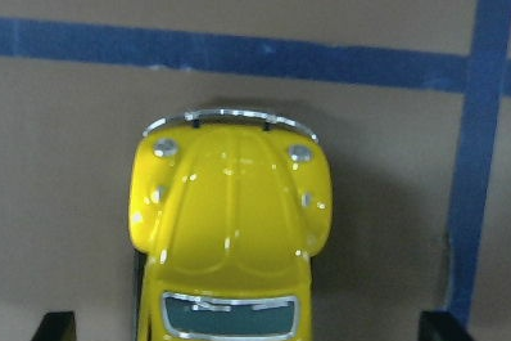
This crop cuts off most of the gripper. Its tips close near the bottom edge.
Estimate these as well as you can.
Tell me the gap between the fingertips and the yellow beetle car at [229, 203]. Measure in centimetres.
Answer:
4.7
